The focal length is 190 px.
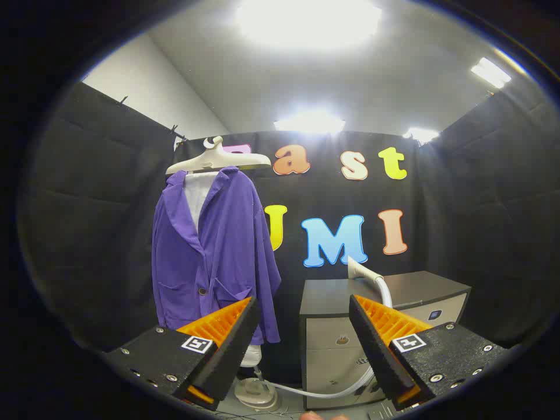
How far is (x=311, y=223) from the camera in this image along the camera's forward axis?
3.383 feet

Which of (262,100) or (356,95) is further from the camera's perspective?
(262,100)

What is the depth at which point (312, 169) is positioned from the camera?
1.120m

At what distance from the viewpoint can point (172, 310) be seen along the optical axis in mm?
424

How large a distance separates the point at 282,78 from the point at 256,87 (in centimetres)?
41.0

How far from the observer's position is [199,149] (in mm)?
1223

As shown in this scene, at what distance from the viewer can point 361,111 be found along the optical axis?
2521 millimetres

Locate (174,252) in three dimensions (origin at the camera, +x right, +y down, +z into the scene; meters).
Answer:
(-0.304, 0.132, 0.474)

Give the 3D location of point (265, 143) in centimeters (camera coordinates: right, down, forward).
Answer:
(-10.7, -49.8, 119.1)

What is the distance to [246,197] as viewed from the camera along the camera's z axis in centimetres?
51.1

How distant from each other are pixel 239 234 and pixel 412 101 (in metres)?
3.207

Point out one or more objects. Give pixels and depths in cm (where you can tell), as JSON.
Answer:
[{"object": "dark-topped cabinet", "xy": [426, 289], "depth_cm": 40.3}, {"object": "purple jacket", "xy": [216, 251], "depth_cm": 45.5}, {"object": "pale hanger", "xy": [216, 158]}]

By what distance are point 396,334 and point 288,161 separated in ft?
3.808

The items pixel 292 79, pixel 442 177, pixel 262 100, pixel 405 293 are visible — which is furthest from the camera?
pixel 262 100

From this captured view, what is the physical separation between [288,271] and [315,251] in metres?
0.193

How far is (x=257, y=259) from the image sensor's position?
48.4 cm

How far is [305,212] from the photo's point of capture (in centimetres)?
105.2

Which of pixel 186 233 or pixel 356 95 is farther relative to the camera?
pixel 356 95
